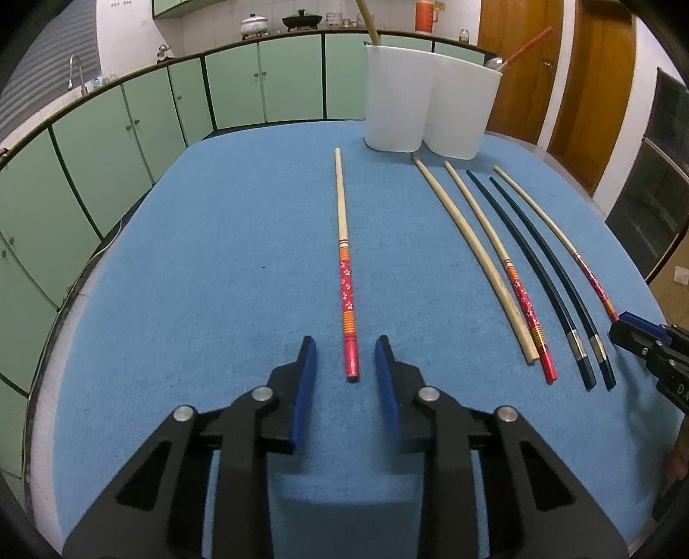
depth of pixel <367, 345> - 13 cm
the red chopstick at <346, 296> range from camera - 14 cm
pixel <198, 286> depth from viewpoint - 15 cm
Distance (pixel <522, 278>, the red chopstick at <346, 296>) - 12 cm
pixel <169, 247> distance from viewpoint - 17 cm
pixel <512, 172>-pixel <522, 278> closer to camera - pixel <522, 278>
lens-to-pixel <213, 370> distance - 12 cm
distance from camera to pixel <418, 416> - 7 cm
